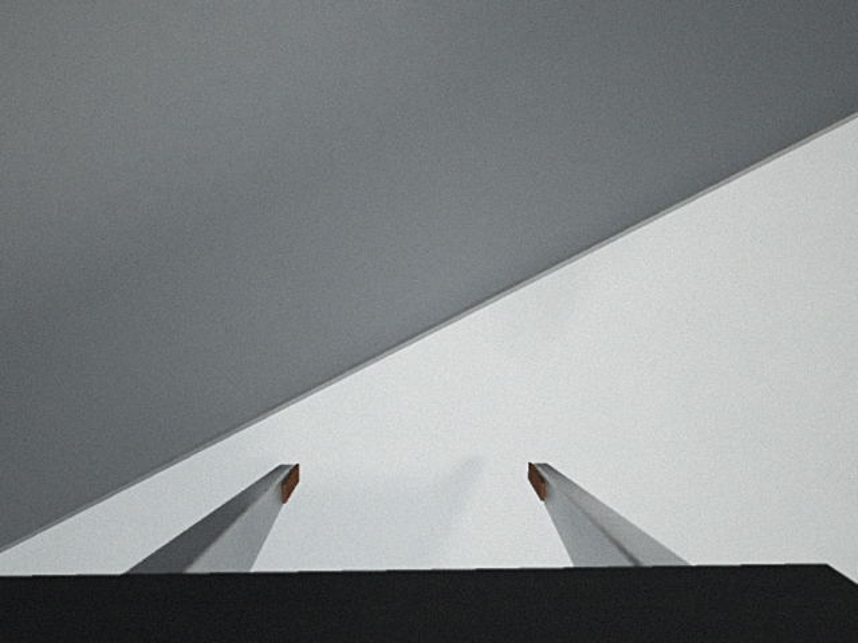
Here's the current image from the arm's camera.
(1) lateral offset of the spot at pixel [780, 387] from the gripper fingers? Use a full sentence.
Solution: The horizontal offset in the image from the tool tip to the spot at pixel [780, 387] is 6.3 inches right.
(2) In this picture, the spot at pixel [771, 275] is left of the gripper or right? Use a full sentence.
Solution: The lateral correction needed for the spot at pixel [771, 275] is to the right.
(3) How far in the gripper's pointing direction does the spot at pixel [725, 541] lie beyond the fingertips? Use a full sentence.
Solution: The along-axis distance from the fingertips to the spot at pixel [725, 541] works out to 1.5 inches.
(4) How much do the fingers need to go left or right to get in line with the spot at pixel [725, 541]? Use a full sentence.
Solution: The side-to-side move that centers the gripper on the spot at pixel [725, 541] is 5.6 inches right.
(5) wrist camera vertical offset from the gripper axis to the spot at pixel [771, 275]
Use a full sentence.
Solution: In the gripper's own frame, the spot at pixel [771, 275]'s up/down displacement from the approach line is 2.6 inches up.
